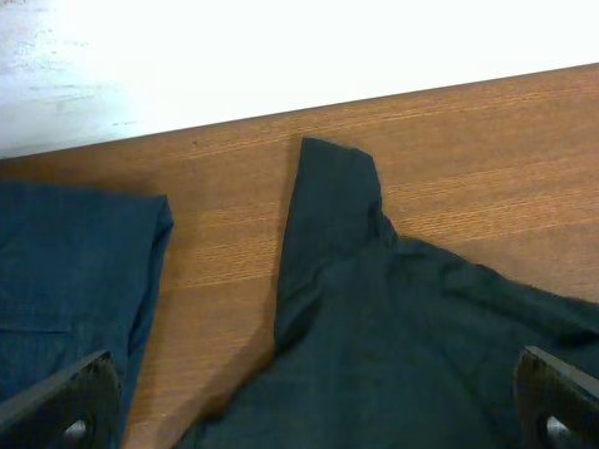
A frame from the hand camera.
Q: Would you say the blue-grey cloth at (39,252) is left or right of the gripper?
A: left
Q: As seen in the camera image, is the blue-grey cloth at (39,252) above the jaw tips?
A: yes
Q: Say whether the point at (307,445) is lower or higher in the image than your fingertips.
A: lower
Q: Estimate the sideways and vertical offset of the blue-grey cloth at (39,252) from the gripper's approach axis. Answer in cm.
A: left by 22.1 / down by 8.7
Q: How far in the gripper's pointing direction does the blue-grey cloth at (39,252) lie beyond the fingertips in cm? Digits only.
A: 20.6
